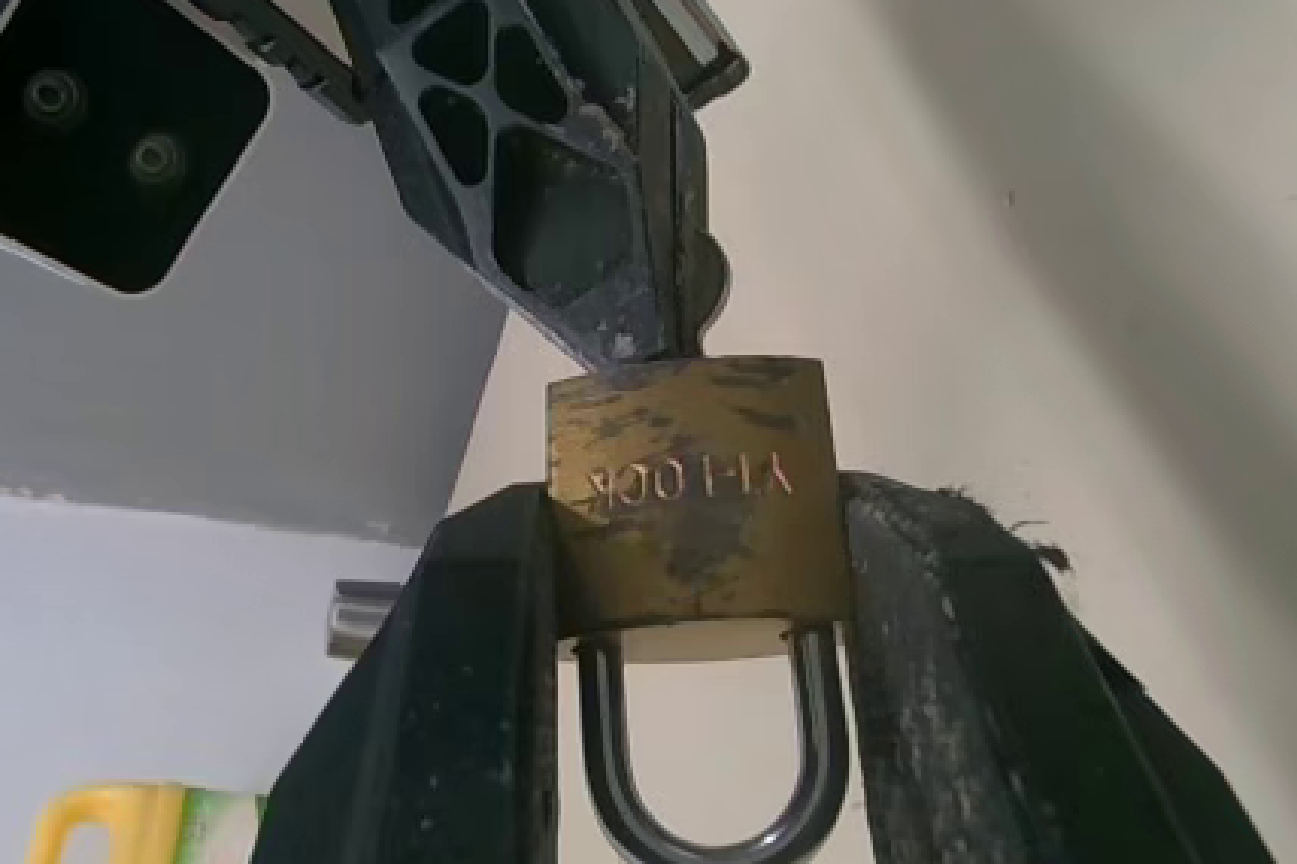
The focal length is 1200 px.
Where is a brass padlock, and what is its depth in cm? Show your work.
Pixel: (692, 465)
Edges: (581, 637), (847, 613)
Span in pixels = √((847 − 581)² + (637 − 613)²) = 267 px
Physical span ≈ 2.1 cm
Depth = focal length × physical span ÷ span in pixels = 1200 × 2.1 ÷ 267 = 9.4 cm
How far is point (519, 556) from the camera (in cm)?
8.3
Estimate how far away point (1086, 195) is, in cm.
20.2
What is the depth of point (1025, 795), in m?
0.06
